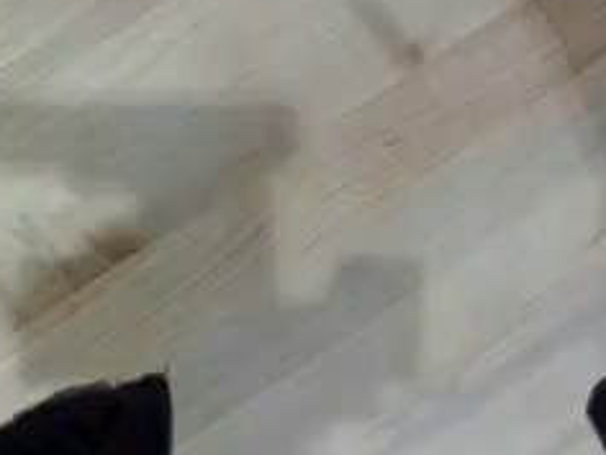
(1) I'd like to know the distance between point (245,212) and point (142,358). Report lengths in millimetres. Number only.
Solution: 87
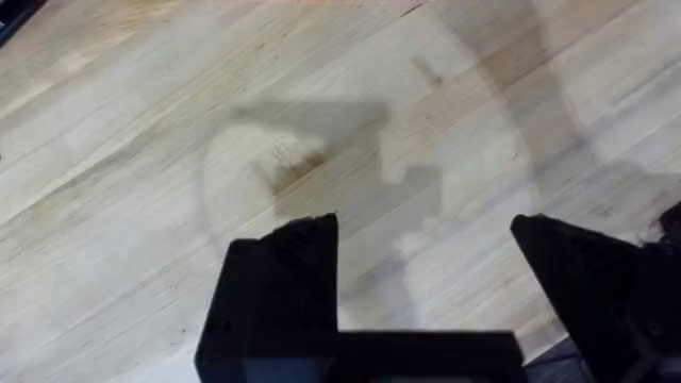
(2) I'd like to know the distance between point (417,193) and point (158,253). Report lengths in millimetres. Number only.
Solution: 311
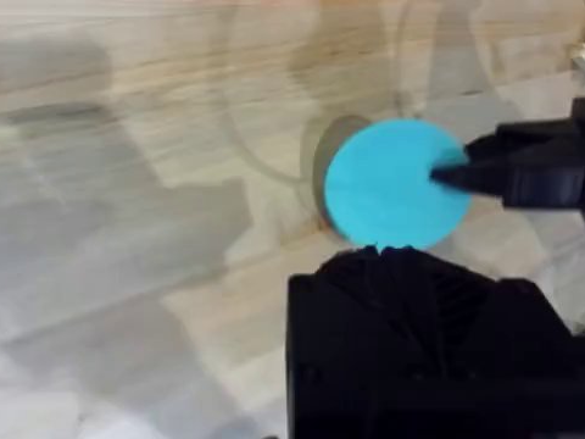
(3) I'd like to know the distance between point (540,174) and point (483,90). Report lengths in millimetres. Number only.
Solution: 195
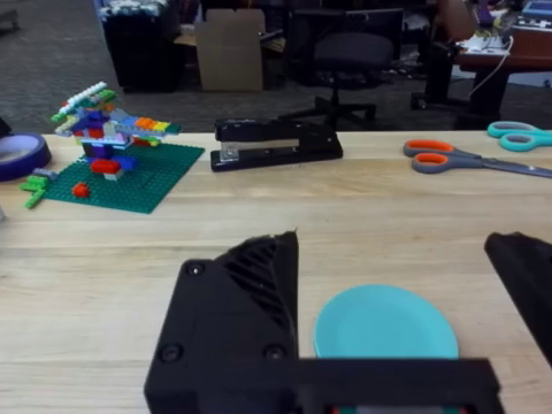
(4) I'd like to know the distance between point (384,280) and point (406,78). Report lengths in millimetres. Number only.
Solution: 3265
